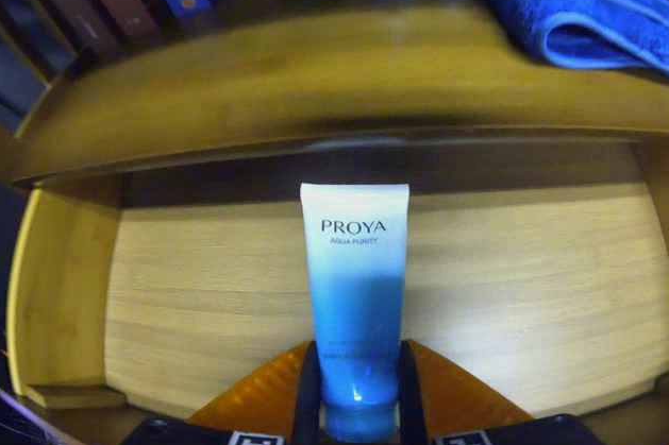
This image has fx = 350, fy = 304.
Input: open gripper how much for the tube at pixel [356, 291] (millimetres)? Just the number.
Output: 30
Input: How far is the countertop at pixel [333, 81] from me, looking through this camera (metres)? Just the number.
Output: 0.154
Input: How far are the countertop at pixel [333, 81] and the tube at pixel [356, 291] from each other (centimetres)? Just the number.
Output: 11.0
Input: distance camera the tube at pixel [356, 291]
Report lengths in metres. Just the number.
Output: 0.109
